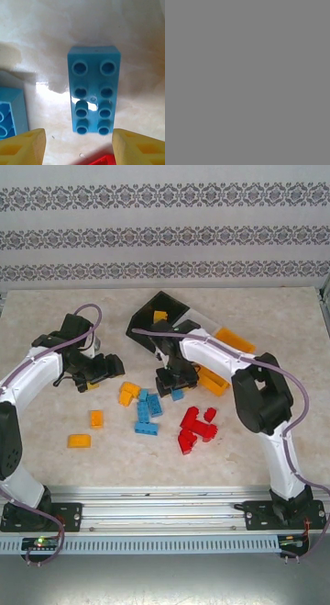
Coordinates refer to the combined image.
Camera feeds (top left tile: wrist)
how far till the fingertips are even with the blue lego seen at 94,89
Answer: 0.009 m ahead.
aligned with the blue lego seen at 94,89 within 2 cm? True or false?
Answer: False
